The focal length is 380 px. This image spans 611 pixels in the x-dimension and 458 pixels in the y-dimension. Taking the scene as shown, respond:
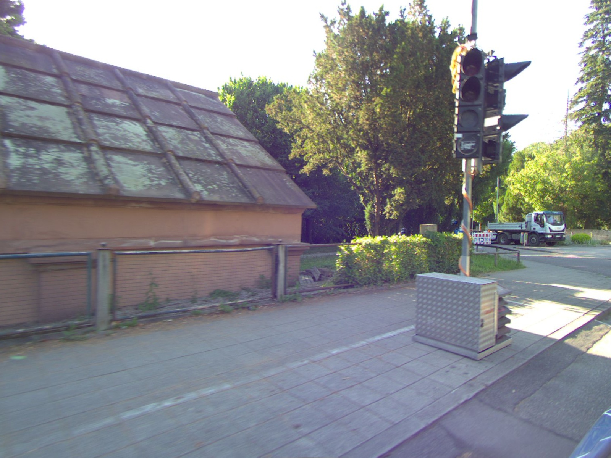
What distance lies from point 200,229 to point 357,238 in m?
3.16

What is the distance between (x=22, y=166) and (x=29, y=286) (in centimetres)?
156

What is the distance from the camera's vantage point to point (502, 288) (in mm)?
8103

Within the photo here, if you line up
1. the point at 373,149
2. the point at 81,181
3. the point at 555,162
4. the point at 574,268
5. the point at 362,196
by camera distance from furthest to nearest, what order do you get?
the point at 555,162
the point at 574,268
the point at 362,196
the point at 373,149
the point at 81,181

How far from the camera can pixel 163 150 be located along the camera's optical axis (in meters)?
7.00

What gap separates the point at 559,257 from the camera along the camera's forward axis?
703 inches

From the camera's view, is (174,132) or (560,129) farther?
(560,129)

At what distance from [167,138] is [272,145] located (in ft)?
49.6

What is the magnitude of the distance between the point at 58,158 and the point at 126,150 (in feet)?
3.82

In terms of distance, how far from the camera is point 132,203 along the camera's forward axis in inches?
230

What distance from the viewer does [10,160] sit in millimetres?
5071

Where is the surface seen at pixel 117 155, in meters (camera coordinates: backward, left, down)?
(-6.31, 3.11, -1.17)

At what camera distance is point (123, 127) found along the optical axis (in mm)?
7173

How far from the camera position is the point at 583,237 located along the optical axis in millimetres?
31133

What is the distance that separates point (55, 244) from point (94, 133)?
201cm

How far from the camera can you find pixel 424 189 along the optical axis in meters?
9.27

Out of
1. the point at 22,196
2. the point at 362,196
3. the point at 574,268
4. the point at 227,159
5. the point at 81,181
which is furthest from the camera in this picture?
the point at 574,268

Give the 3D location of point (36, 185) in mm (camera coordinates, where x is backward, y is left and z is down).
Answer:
(-4873, 3415, -531)

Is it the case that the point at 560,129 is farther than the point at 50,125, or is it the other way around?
the point at 560,129

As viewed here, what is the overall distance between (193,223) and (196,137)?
247cm

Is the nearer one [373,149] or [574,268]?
[373,149]

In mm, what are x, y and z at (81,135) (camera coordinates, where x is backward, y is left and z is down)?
(-6264, 3675, -1480)

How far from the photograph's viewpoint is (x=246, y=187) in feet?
24.0
